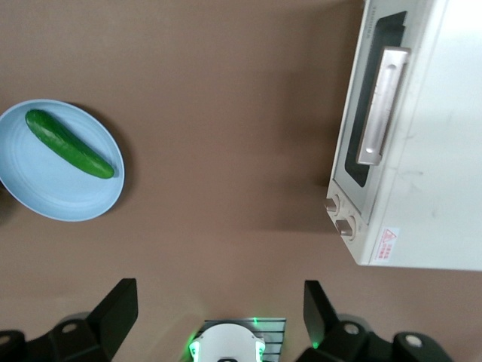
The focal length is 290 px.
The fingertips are 399 millimeters off the table.
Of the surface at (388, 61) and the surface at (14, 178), the surface at (388, 61) is higher.
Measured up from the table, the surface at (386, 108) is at 192 millimeters.
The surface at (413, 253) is 210 millimeters above the table.
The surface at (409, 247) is 209 millimeters above the table.
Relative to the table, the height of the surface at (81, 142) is 17 millimeters.
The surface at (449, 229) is 211 millimeters above the table.
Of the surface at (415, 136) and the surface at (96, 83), the surface at (415, 136) is higher.
